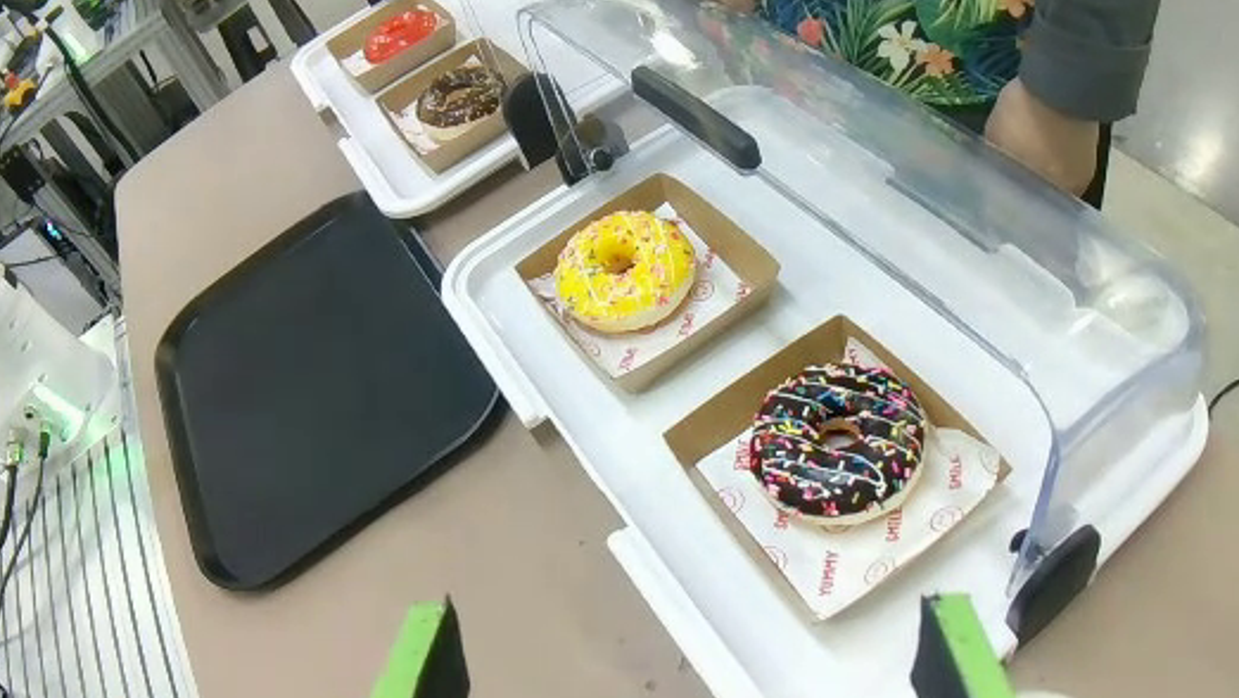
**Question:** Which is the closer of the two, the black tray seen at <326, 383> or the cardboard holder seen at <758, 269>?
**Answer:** cardboard holder

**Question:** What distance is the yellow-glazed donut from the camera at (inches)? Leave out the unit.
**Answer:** 22.6

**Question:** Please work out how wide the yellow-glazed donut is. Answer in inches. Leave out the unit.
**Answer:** 3.7

